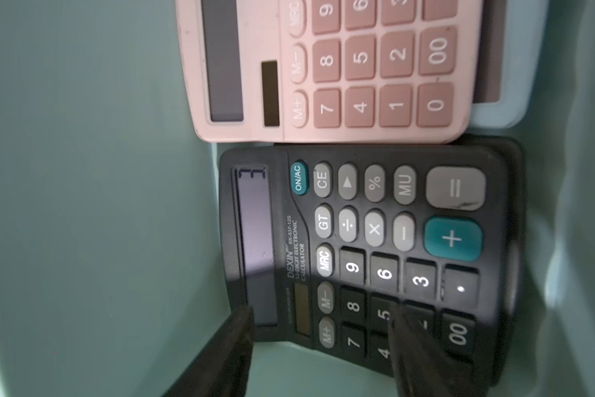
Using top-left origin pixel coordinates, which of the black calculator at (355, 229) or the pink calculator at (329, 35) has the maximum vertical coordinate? The black calculator
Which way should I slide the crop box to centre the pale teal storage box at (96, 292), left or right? Left
